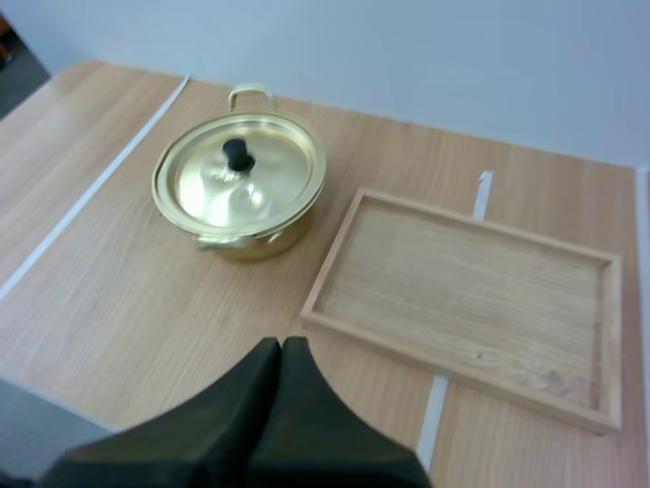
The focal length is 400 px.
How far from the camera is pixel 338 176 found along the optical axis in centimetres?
45.6

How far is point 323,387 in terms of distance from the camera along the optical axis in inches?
3.33

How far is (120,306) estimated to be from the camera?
0.387 m

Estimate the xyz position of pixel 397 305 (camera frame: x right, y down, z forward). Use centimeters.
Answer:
(6.2, 5.3, 36.0)

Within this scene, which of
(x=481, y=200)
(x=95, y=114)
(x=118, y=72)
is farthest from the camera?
(x=118, y=72)

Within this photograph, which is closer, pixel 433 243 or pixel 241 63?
pixel 433 243

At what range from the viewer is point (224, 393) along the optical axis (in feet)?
0.255

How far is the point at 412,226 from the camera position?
0.405 m

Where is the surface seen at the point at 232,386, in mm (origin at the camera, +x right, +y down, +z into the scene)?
(-20, 29, 82)

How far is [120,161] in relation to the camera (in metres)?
0.493

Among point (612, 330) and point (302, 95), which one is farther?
point (302, 95)

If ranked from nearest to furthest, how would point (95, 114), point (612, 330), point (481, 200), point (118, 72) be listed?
1. point (612, 330)
2. point (481, 200)
3. point (95, 114)
4. point (118, 72)

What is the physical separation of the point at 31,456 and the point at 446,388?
34.7 cm

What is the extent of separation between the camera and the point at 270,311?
37.4 cm

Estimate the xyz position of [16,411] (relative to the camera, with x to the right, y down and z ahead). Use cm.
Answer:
(-27.2, 14.2, 34.0)

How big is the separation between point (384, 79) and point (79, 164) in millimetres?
399

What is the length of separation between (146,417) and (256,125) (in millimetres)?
290

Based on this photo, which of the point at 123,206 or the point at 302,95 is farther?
the point at 302,95

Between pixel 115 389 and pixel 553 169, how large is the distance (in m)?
0.501

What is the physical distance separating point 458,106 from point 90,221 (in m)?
0.456

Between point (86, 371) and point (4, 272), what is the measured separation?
0.164 m

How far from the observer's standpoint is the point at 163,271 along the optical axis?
0.404 metres

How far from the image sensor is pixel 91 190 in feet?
1.540
